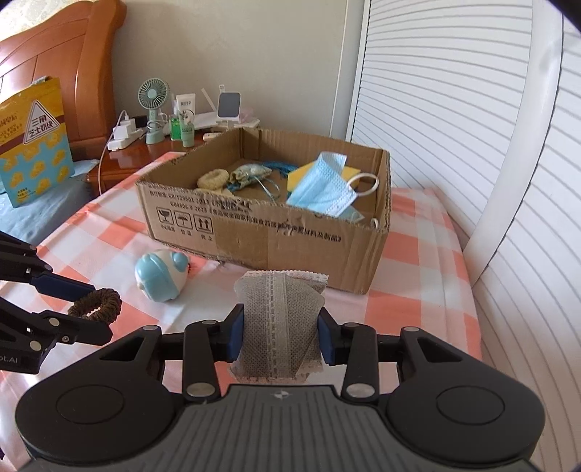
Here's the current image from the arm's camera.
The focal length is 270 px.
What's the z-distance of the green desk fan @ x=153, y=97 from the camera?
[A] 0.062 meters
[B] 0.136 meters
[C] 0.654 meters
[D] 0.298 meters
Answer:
[C]
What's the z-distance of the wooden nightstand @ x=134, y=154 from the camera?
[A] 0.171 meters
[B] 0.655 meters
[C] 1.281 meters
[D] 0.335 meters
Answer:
[B]
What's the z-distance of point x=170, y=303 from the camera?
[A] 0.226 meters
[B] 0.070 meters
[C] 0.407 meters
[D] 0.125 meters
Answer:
[A]
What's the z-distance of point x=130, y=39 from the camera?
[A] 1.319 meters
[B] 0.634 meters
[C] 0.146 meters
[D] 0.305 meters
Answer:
[B]
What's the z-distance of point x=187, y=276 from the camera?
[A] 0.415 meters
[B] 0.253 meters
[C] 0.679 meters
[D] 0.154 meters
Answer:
[B]
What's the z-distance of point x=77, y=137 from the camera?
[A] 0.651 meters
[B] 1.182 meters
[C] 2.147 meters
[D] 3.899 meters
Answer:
[A]
